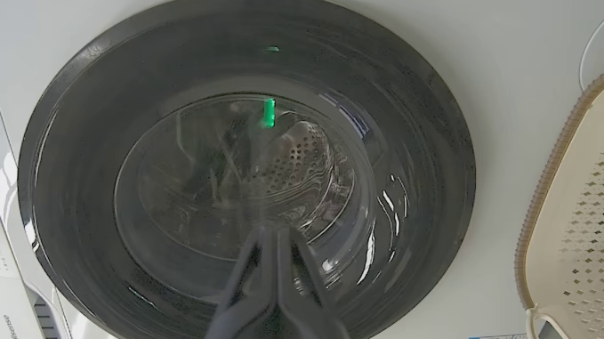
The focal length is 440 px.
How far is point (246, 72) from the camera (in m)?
0.378
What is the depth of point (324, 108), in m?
0.411
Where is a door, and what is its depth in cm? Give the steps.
Location: (68, 151)
Edges: (19, 198), (472, 146)
Span in the image = sqrt((472 - 19)^2 + (198 - 146)^2) = 456 px
True span ≈ 43.2 cm
Depth = focal length * true span / span in the image = 440 * 43.2 / 456 = 41.7 cm
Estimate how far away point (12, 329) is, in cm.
55.8
